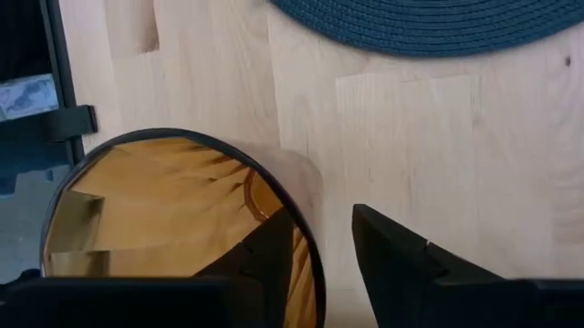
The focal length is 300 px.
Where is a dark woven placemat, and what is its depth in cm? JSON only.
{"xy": [406, 27], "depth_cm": 20.1}
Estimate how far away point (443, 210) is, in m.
0.214
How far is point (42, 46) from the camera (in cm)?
26.8
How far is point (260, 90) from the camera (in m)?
0.233
